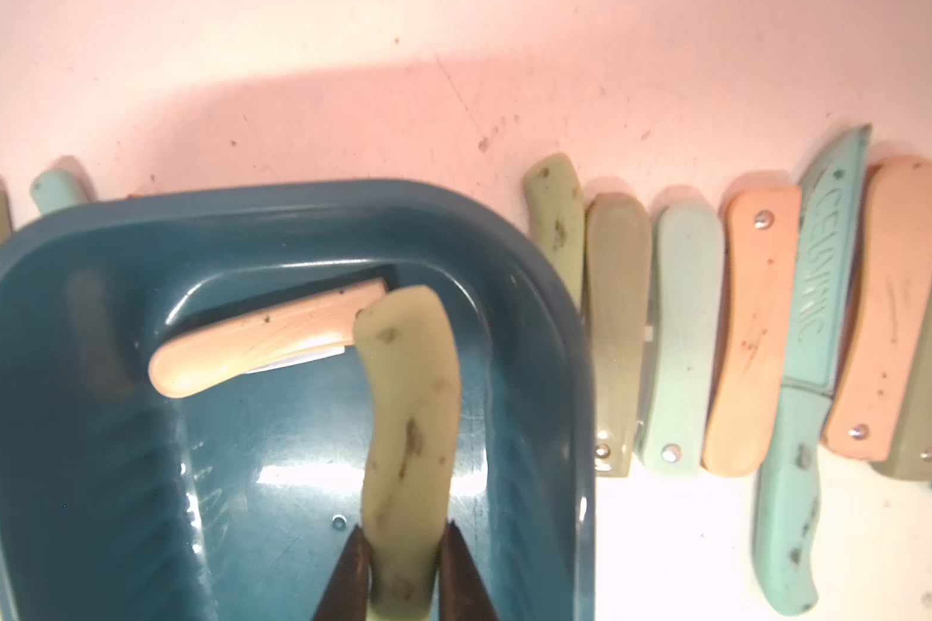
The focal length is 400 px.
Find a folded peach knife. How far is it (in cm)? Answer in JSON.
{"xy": [252, 342], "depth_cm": 15.4}
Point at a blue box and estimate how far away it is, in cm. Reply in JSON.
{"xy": [43, 336], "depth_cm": 12.6}
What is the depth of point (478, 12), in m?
0.144
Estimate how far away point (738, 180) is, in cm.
14.6
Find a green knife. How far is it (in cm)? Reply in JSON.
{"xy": [410, 408], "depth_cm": 8.1}
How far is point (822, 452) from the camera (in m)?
0.158
